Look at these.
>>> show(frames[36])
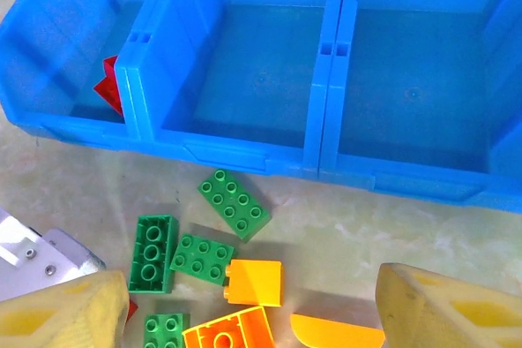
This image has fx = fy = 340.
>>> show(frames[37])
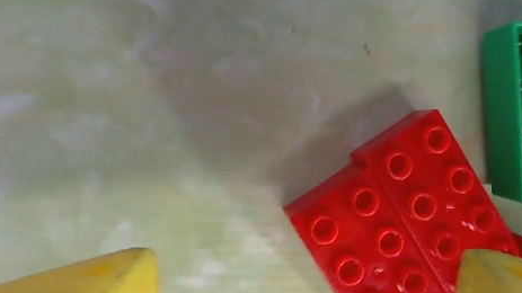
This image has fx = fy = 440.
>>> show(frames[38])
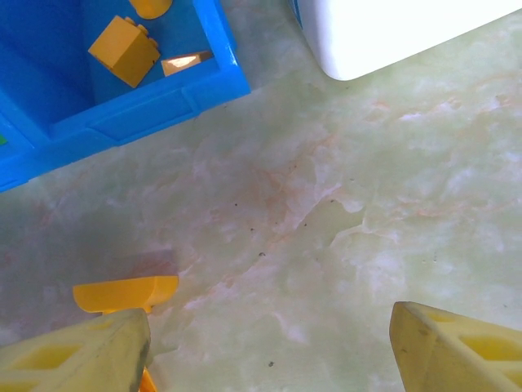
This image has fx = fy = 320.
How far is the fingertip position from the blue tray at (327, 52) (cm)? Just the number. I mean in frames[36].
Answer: 18.5
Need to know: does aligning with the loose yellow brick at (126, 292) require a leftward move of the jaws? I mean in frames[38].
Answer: yes
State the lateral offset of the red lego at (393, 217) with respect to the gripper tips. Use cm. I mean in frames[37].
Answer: 2.8 right
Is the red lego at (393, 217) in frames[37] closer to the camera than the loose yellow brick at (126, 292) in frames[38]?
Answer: yes
